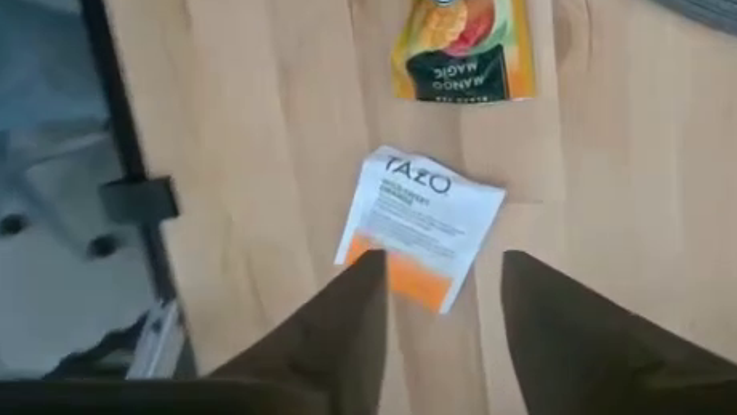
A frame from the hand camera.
How much distance separates the camera from the point at (199, 178)? Answer: 308 millimeters.
Point to an orange sachet, then give the depth in millimeters. If it isn't there, say skip. Answer: (459, 8), 208 millimeters
What distance is the point at (444, 354) from the camera at? Answer: 278 millimeters.
